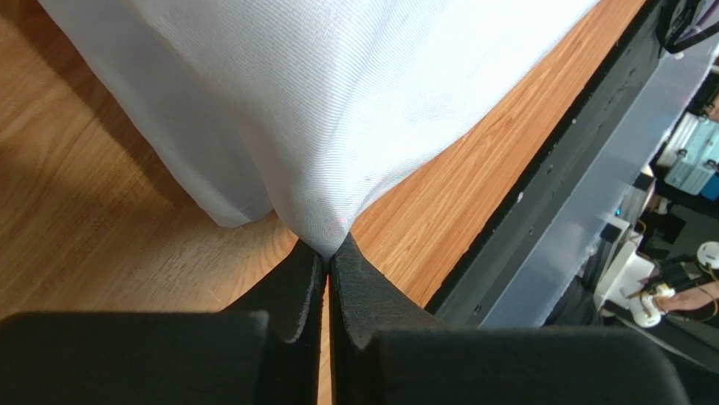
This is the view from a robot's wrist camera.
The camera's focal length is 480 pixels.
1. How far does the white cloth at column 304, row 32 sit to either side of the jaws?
left 0.4 cm
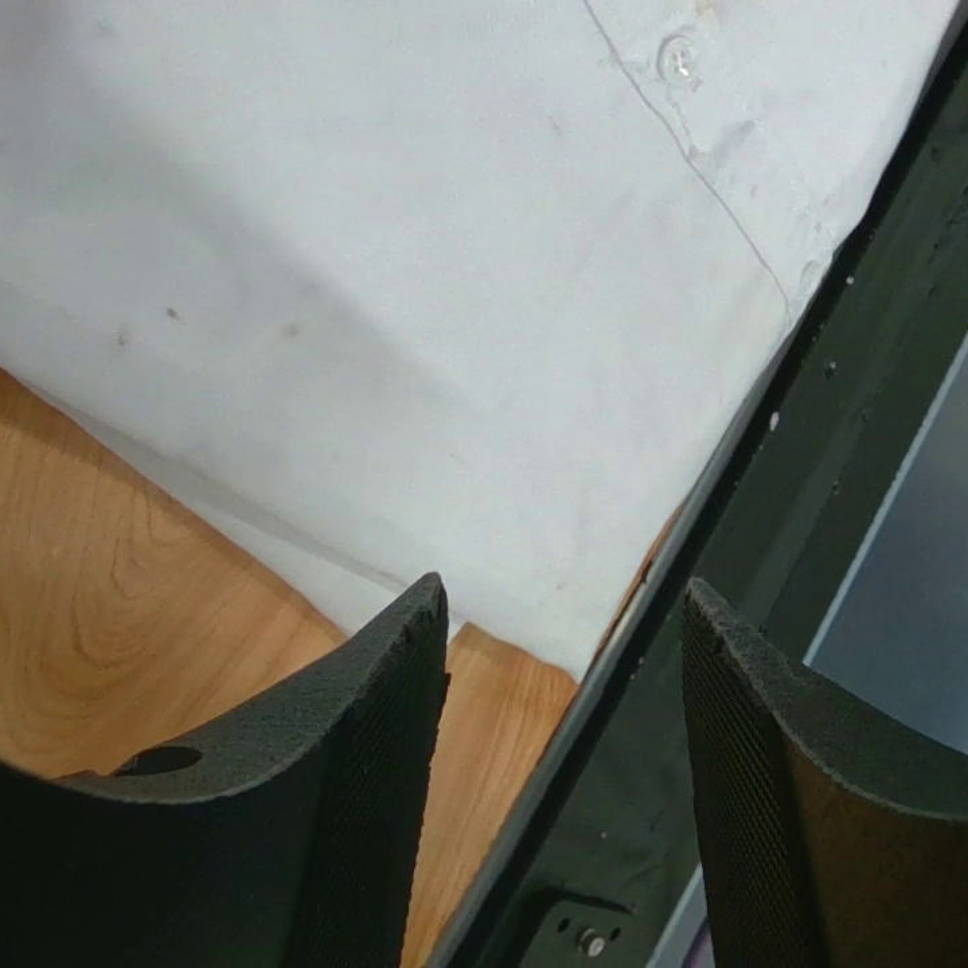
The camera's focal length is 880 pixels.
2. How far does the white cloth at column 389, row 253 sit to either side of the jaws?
left 3.7 cm
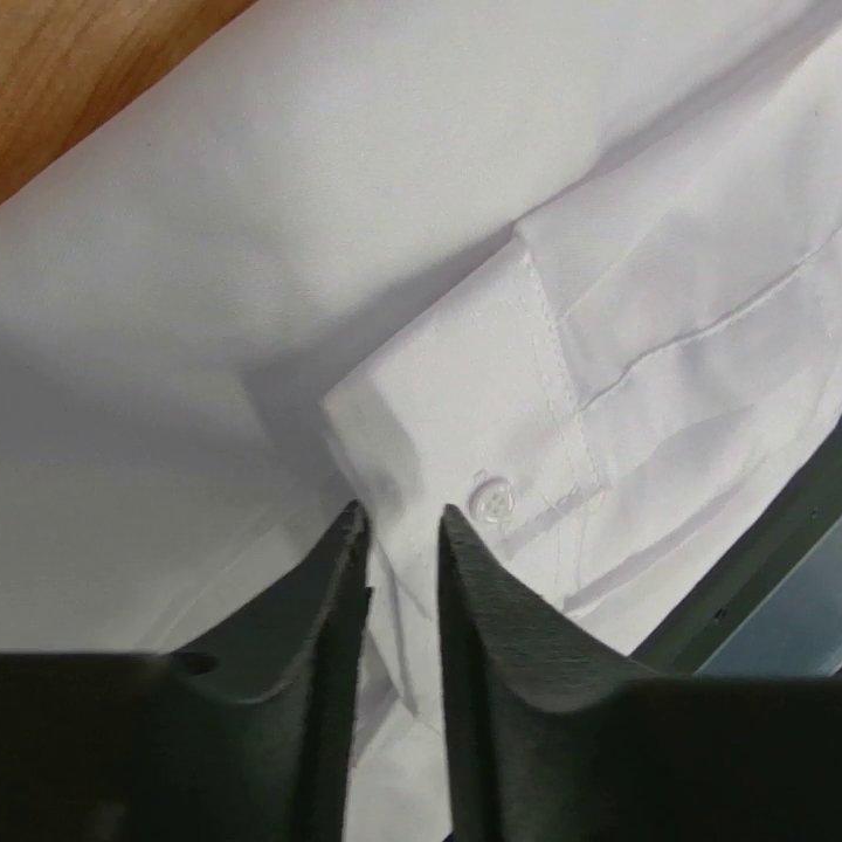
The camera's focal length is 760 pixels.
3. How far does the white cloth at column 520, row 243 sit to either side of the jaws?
right 2.5 cm
